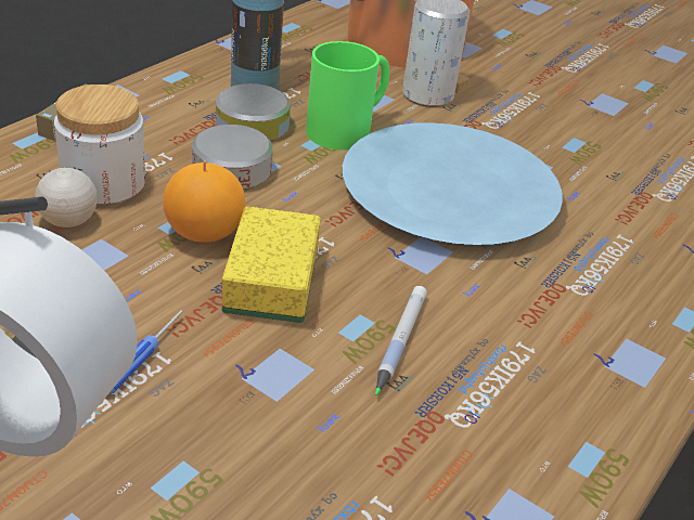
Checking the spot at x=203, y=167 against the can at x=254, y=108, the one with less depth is the spot at x=203, y=167.
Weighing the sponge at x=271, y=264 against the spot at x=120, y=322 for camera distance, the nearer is the spot at x=120, y=322.
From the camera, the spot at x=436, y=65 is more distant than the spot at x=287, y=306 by 31.4 cm.
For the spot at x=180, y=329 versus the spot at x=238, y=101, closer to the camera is the spot at x=180, y=329.
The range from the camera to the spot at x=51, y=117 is 98.6 cm.
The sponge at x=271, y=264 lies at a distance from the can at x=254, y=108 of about 28.8 cm.
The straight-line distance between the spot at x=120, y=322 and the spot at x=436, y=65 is 78.7 cm.
